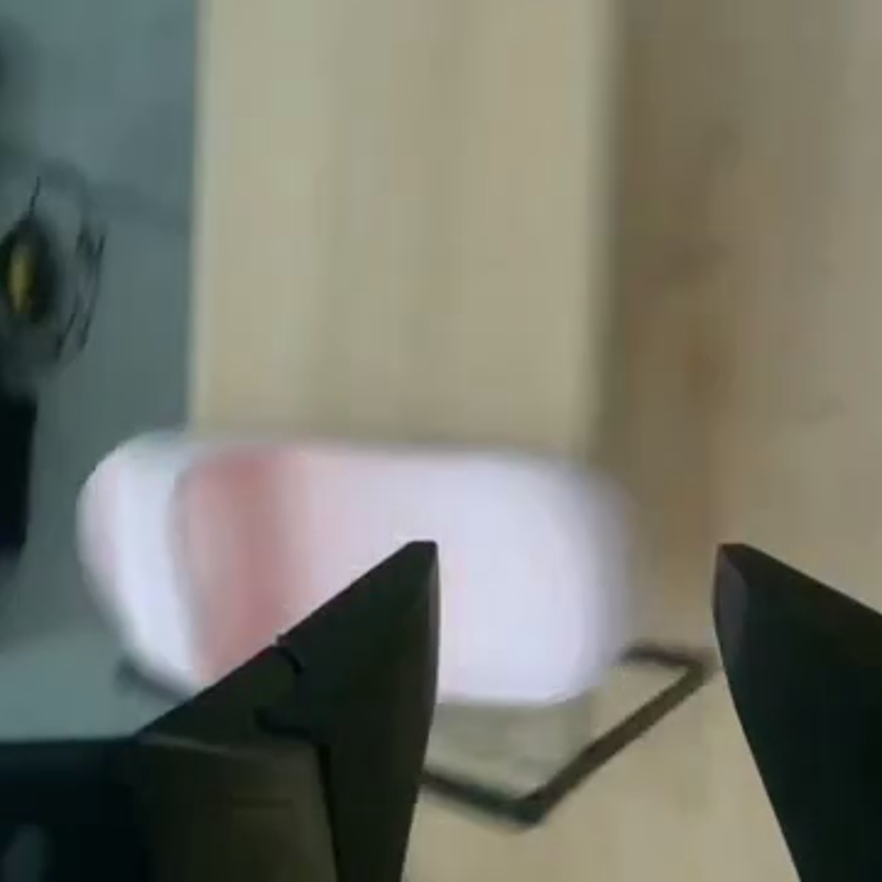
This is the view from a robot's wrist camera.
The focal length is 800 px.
[request] How far off are the gripper fingertips from the pink slide? Answer in a sentence.
[reply] The pink slide sits 7.6 inches from the gripper's fingertips.
